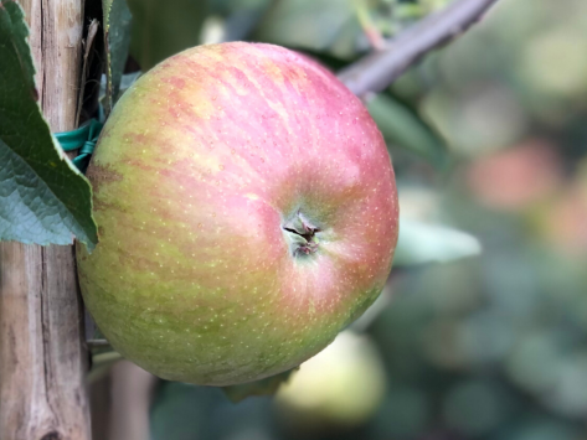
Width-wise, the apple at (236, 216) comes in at 8 centimeters.
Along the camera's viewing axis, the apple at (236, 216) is 25 centimeters out.
